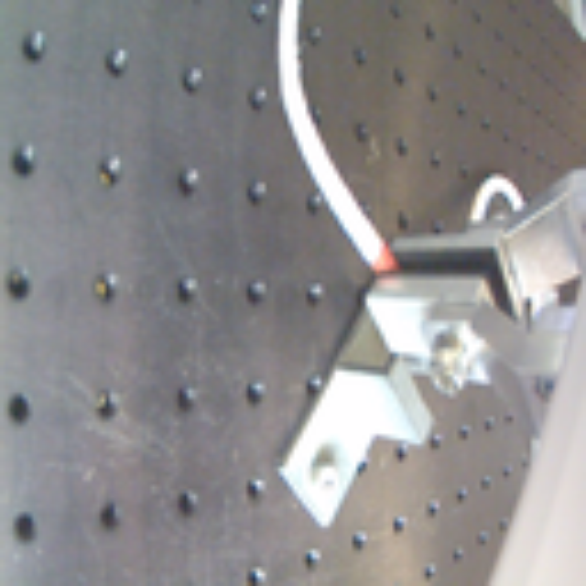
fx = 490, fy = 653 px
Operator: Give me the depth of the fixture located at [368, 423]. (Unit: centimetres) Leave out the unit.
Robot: 18.1
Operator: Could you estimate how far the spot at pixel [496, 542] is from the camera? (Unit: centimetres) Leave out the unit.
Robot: 25.8
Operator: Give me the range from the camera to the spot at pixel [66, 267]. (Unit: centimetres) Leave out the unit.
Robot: 12.5
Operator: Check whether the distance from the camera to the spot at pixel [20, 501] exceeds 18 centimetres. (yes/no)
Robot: No.
